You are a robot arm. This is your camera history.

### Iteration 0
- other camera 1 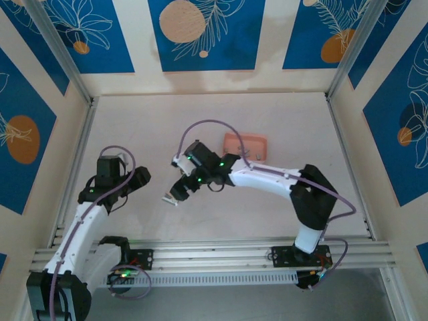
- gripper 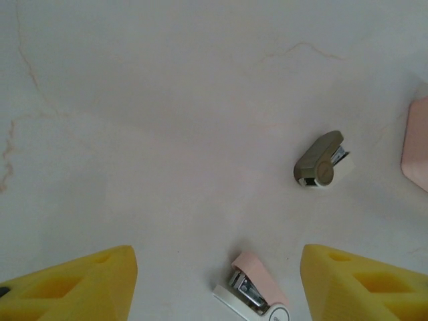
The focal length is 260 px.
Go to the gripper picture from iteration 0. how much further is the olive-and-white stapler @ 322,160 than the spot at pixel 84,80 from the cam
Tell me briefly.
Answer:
The gap is 2.3 inches.

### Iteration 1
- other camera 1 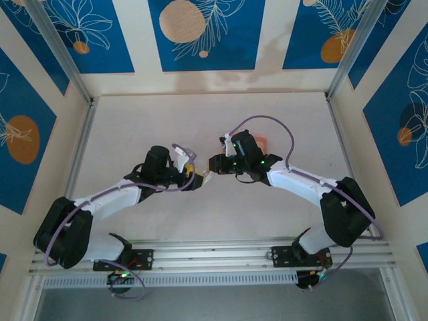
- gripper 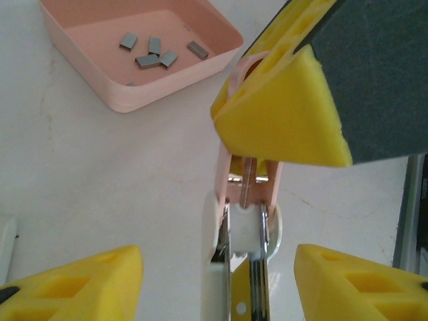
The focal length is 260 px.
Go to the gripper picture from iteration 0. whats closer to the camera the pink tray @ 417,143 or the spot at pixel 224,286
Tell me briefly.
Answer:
The spot at pixel 224,286, by the look of it.

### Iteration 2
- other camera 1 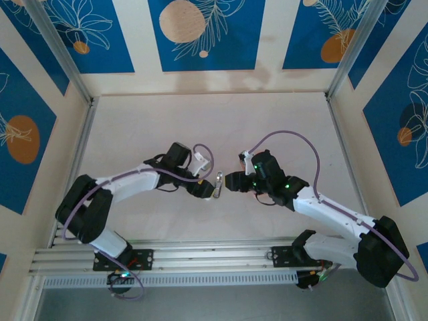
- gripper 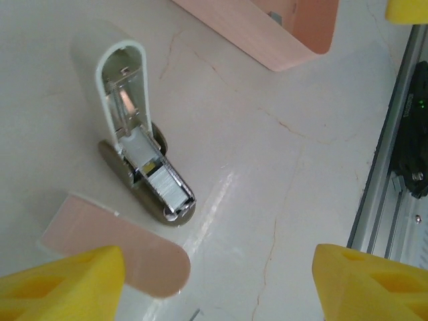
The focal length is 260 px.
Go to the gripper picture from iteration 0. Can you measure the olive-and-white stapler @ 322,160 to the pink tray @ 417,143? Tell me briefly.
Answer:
Just about 7.2 inches.
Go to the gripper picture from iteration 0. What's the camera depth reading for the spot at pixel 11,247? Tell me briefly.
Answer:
That's 6.2 inches.
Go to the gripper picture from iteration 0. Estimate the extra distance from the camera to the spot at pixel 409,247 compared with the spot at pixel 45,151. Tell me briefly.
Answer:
That's about 6.5 inches.
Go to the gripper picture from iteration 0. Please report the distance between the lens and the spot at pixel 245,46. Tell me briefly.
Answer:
The spot at pixel 245,46 sits about 9.8 inches away.
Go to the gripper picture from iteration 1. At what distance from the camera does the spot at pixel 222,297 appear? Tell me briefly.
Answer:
Around 3.7 inches.
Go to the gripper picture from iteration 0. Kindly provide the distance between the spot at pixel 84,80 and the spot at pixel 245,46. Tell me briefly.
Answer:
That's roughly 5.8 inches.
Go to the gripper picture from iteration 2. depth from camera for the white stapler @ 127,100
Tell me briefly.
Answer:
It's 4.5 inches away.
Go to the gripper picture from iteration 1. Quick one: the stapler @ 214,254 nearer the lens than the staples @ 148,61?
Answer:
Yes
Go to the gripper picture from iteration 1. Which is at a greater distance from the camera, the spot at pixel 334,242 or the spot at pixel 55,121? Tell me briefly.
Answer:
Farther: the spot at pixel 334,242
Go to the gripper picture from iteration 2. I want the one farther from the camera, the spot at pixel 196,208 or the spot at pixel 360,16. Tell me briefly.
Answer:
Farther: the spot at pixel 360,16
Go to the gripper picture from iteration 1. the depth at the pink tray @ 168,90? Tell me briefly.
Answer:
10.4 inches from the camera.
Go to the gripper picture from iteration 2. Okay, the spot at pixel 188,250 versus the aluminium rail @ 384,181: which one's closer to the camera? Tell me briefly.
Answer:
The spot at pixel 188,250 is the nearer one.
